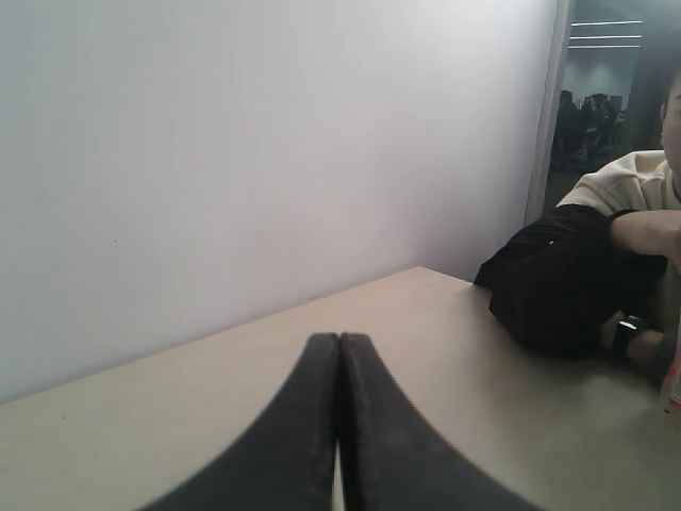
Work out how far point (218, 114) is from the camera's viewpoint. approximately 67.8 cm
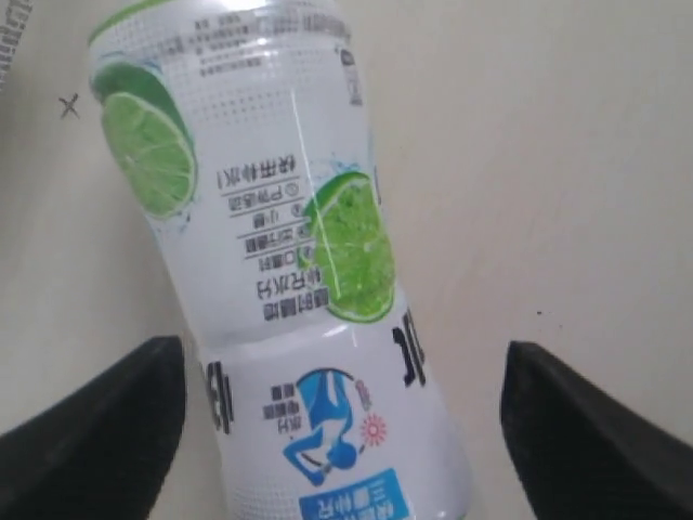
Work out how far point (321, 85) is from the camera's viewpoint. approximately 12.4 cm
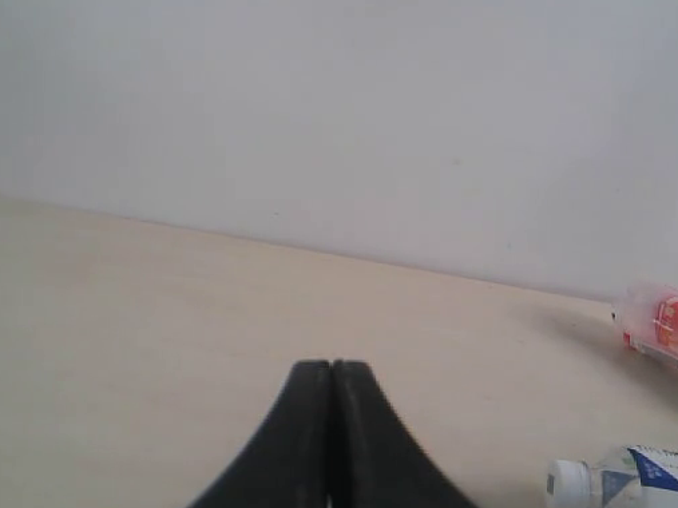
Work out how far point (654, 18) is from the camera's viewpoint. approximately 58.8 cm
